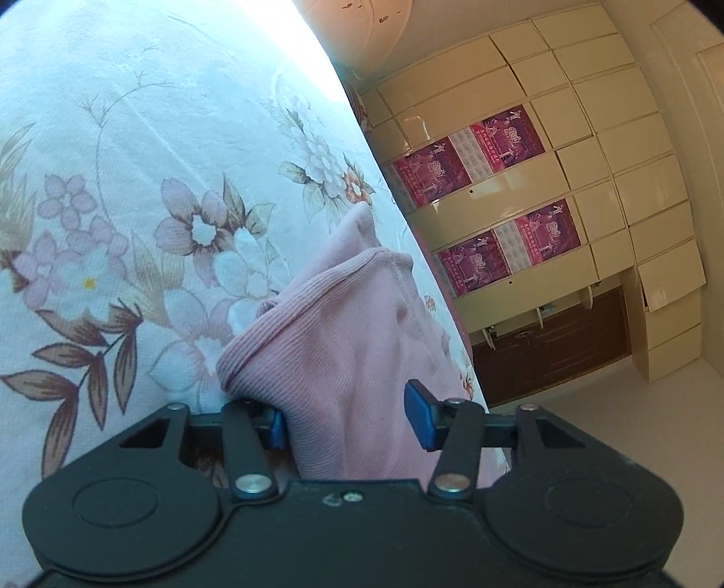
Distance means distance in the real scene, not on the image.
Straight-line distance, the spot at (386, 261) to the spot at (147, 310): 19.6 centimeters.
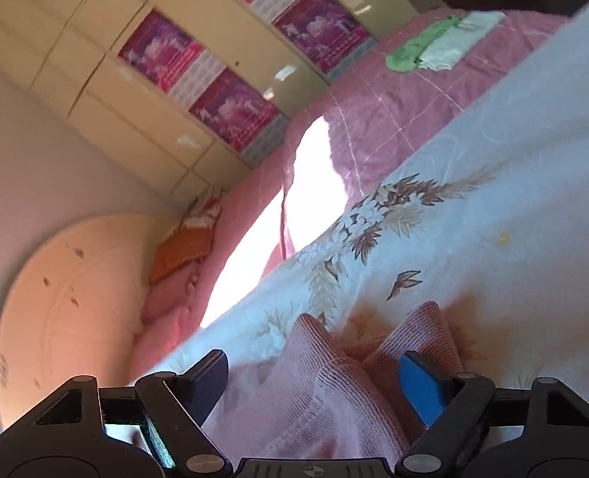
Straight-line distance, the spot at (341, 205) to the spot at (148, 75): 183.2 centimeters.
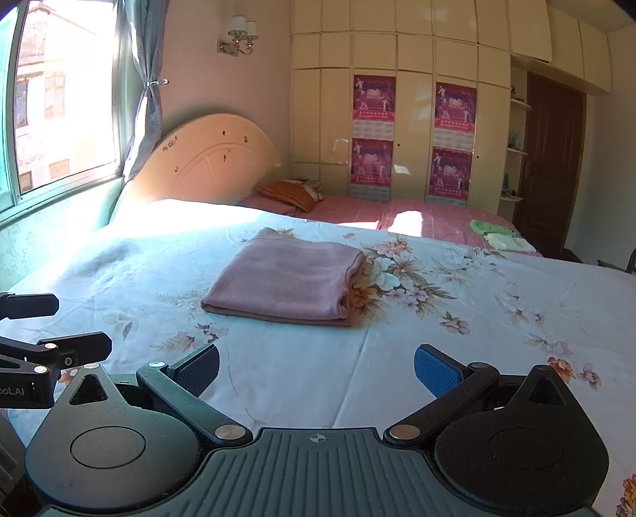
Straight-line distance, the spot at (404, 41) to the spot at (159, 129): 221.2 centimeters.
